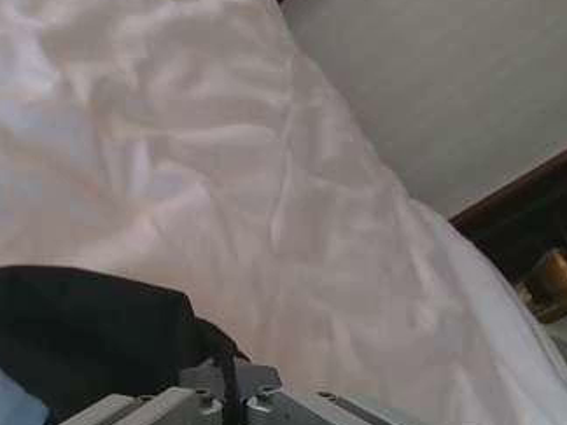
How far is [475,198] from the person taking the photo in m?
3.984

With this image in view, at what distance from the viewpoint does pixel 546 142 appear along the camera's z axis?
3861mm

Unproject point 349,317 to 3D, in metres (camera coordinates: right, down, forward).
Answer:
(0.057, 0.094, 0.632)

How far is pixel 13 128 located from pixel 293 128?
589mm

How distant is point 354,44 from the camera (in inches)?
142.88

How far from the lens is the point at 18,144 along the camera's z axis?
0.315 meters

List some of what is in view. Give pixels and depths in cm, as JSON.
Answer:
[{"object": "black T-shirt", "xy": [81, 326], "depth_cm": 25.9}]

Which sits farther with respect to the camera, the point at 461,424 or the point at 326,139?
the point at 326,139

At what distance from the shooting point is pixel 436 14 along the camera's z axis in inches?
140.81

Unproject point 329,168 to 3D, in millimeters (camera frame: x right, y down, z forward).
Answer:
(62, -60, 976)

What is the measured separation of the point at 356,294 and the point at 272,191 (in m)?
0.143

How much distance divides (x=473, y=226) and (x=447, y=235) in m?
2.236

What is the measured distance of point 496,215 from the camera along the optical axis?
3.880m

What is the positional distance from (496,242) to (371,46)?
4.120 feet

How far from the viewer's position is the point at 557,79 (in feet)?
12.211

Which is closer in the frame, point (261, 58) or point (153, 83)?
point (153, 83)

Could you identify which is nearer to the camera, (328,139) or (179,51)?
(179,51)

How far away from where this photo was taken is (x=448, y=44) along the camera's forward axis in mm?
3640
